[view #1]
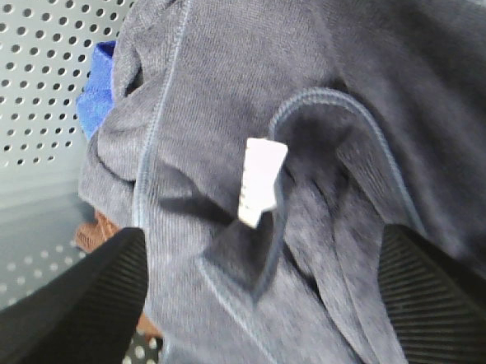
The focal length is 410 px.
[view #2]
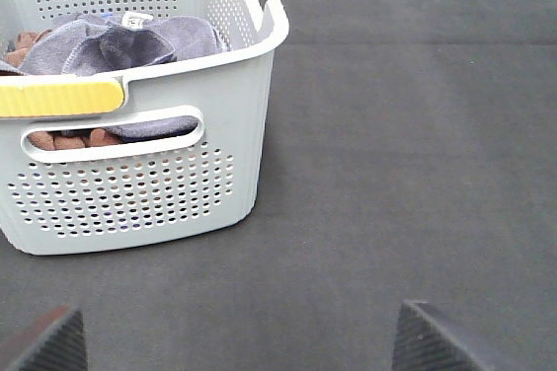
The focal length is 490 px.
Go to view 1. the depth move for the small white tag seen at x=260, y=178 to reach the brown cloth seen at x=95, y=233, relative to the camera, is farther
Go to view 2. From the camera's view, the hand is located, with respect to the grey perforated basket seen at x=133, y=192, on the right.
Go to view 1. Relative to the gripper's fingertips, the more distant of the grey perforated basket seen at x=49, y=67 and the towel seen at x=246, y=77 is the grey perforated basket.
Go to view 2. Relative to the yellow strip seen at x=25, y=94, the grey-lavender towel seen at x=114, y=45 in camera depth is farther.
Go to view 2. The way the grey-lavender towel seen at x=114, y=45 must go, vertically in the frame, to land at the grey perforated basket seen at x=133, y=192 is down.
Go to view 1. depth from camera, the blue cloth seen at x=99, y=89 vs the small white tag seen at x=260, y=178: farther
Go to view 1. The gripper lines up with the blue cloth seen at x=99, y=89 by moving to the left.
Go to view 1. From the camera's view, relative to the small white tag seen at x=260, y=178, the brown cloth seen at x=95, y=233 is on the left.
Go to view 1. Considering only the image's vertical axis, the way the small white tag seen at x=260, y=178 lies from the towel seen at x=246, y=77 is down.
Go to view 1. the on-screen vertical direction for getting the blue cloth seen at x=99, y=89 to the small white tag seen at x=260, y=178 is down
